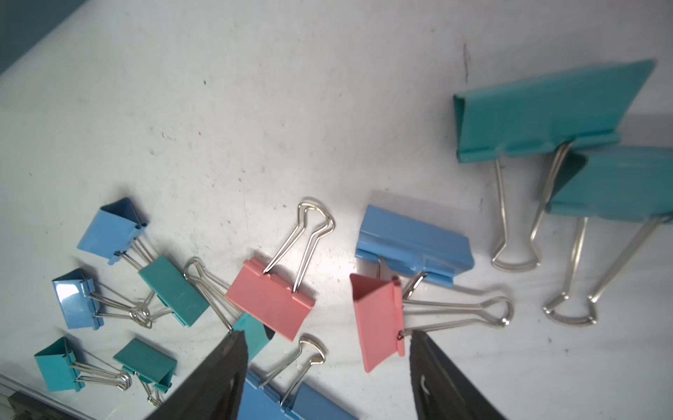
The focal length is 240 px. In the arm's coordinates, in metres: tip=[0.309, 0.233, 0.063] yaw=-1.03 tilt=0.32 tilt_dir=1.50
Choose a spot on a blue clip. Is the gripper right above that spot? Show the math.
Blue clip: pixel (417, 247)
Going straight down, the gripper lands at: (350, 278)
Error right in the image ≈ 0.033 m
Error up in the image ≈ 0.029 m
Image right, in the arm's axes = (cos(yaw), sin(yaw)) = (cos(-1.03), sin(-1.03)) = (0.515, -0.857)
Image up, in the arm's axes = (-sin(yaw), cos(yaw)) = (0.857, 0.515)
Move = error right * image right + error up * image up = 0.033 * (0.515, -0.857) + 0.029 * (0.857, 0.515) = (0.042, -0.013) m
Target = tip + move = (0.309, 0.233) + (0.042, -0.013) = (0.351, 0.220) m
Distance to move = sqrt(0.042^2 + (-0.013)^2) = 0.044 m
Lined up (within 0.02 m)? 0.044 >= 0.02, so no
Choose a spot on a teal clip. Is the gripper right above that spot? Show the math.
Teal clip: pixel (143, 361)
Going straight down, the gripper lands at: (350, 278)
Error right in the image ≈ -0.184 m
Error up in the image ≈ -0.106 m
Image right, in the arm's axes = (cos(yaw), sin(yaw)) = (cos(-1.03), sin(-1.03)) = (0.515, -0.857)
Image up, in the arm's axes = (-sin(yaw), cos(yaw)) = (0.857, 0.515)
Move = error right * image right + error up * image up = -0.184 * (0.515, -0.857) + (-0.106) * (0.857, 0.515) = (-0.186, 0.103) m
Target = tip + move = (0.309, 0.233) + (-0.186, 0.103) = (0.123, 0.336) m
Distance to move = sqrt((-0.186)^2 + 0.103^2) = 0.213 m
Lined up (within 0.02 m)? 0.213 >= 0.02, so no
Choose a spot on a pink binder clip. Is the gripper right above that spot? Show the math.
Pink binder clip: pixel (272, 299)
Going straight down, the gripper lands at: (350, 278)
Error right in the image ≈ -0.047 m
Error up in the image ≈ -0.015 m
Image right, in the arm's axes = (cos(yaw), sin(yaw)) = (cos(-1.03), sin(-1.03)) = (0.515, -0.857)
Image up, in the arm's axes = (-sin(yaw), cos(yaw)) = (0.857, 0.515)
Move = error right * image right + error up * image up = -0.047 * (0.515, -0.857) + (-0.015) * (0.857, 0.515) = (-0.037, 0.033) m
Target = tip + move = (0.309, 0.233) + (-0.037, 0.033) = (0.272, 0.266) m
Distance to move = sqrt((-0.037)^2 + 0.033^2) = 0.050 m
Lined up (within 0.02 m)? 0.050 >= 0.02, so no
